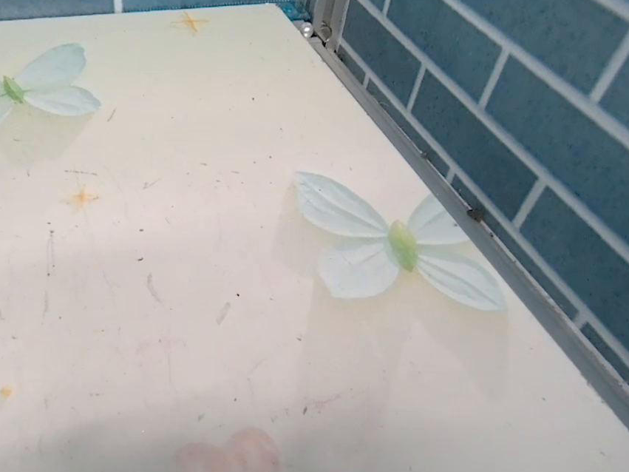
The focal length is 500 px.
Comparing pixel (619, 420) with pixel (49, 149), the nearer to the camera is pixel (619, 420).
The distance of pixel (585, 46) from pixel (507, 103) is about 0.05 m.
Straight-line distance, pixel (619, 420) to pixel (589, 286): 0.10 m.
In this photo, of pixel (589, 286) and pixel (185, 324), the more distant one is pixel (589, 286).
The distance between the camera and pixel (106, 74) comes out to 0.31 m.
From the viewpoint of this photo, pixel (585, 46) is 0.29 m away.
